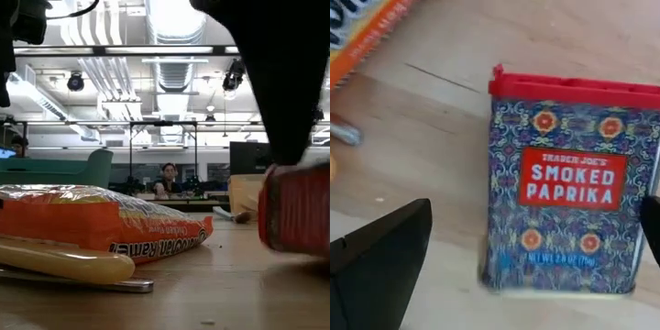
Query: Which way to the paprika tin at 577,183 from the tool tip, left or right?
Result: right
Query: Robot, how far up or down in your own frame do you need to shift to line up with the paprika tin at 577,183 (millimeters)?
Result: up by 11 mm
Query: What depth does the camera see the paprika tin at 577,183 at (millimeters)?
Result: 106 mm
